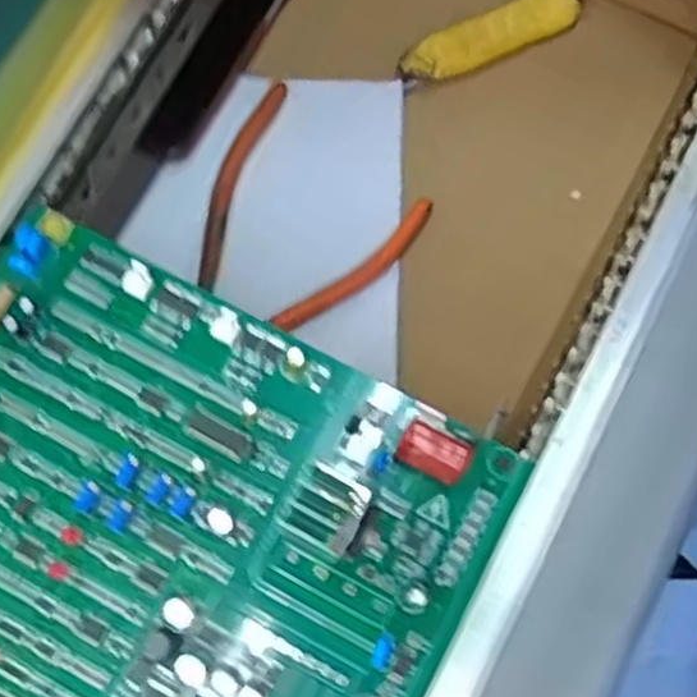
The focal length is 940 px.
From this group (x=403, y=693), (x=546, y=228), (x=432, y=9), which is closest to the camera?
(x=403, y=693)

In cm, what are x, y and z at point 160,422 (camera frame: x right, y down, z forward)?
(-6.1, 2.4, 30.0)

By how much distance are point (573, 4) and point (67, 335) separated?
0.293m

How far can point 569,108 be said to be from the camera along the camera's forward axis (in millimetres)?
447

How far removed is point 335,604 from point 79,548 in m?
0.082

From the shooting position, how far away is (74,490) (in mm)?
292

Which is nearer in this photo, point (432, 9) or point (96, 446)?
point (96, 446)

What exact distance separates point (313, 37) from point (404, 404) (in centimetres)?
28.9

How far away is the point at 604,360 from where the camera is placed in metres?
0.308

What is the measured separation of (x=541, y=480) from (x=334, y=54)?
318 mm

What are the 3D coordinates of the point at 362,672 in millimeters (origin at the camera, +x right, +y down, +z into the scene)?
(4, 99, 283)

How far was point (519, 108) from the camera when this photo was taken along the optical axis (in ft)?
1.451

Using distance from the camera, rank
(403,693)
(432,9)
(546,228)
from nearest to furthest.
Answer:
(403,693), (546,228), (432,9)

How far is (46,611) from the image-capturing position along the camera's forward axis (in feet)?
0.927

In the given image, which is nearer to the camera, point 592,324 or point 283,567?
point 283,567

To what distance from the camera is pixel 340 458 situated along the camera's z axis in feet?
0.985

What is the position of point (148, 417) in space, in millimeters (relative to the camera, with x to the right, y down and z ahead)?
(-65, 23, 300)

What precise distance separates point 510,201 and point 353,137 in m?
0.077

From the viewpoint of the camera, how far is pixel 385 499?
297 millimetres

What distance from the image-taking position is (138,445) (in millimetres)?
297

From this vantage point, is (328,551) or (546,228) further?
(546,228)

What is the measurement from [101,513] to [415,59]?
0.873ft

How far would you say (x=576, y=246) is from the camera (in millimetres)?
439
